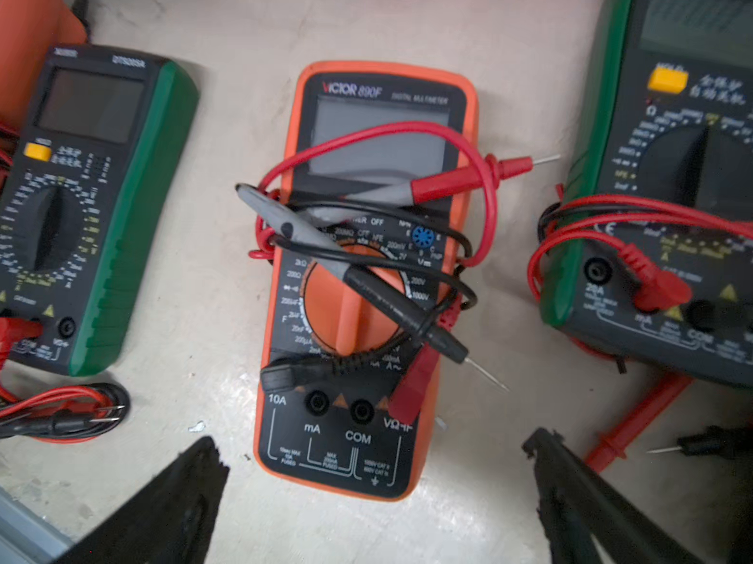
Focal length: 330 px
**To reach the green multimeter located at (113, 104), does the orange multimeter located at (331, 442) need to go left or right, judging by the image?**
Left.

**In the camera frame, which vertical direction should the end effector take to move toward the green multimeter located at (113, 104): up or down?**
Up.

